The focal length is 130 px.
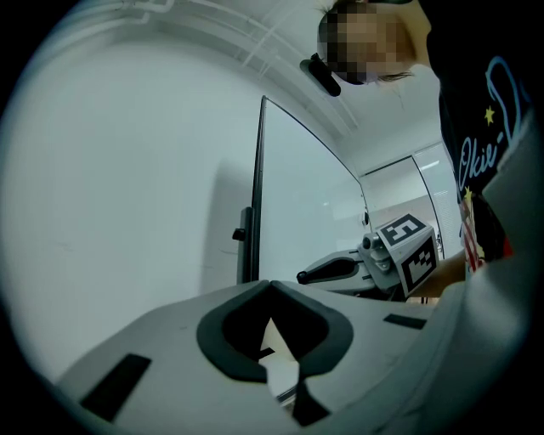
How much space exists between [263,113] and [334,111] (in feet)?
7.048

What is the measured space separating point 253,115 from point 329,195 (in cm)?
87.4

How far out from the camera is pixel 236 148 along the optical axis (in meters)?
0.667

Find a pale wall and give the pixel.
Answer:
(128, 188)

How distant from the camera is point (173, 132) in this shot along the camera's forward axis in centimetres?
45.1

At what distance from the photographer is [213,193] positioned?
52.9 centimetres

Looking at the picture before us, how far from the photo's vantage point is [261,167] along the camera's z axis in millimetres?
321

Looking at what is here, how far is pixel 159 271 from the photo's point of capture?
1.094ft

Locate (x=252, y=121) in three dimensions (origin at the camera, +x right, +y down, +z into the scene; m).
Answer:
(-0.154, -0.706, 0.810)

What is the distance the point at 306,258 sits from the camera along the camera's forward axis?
35.2cm

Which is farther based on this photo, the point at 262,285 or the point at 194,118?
the point at 194,118

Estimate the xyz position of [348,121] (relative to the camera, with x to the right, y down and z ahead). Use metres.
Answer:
(1.414, -1.808, 1.880)

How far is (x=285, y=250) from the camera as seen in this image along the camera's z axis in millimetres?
307

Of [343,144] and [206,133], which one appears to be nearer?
[206,133]

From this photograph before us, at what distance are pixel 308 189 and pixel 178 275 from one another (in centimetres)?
55.5

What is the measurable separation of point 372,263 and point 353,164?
259.9 centimetres

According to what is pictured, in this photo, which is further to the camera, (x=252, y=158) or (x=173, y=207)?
(x=252, y=158)

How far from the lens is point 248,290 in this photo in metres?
0.086
